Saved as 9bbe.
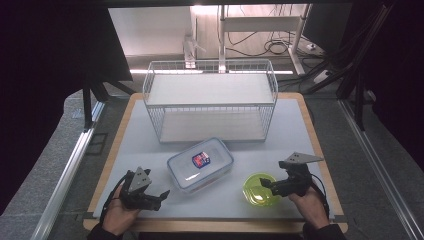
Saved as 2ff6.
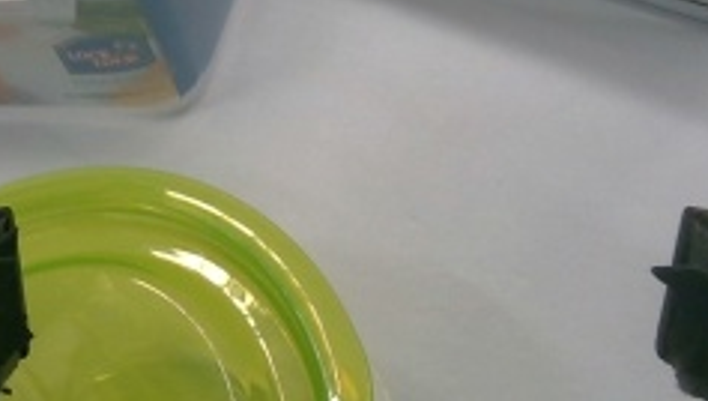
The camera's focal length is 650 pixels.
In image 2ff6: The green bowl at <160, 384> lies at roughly 16 cm from the camera.
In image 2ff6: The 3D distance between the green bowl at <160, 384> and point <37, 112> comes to 13 cm.
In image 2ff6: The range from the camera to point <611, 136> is 20 cm.
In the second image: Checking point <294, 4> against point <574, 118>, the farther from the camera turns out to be point <294, 4>.
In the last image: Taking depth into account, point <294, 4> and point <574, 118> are 11 cm apart.
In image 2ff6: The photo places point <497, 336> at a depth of 17 cm.
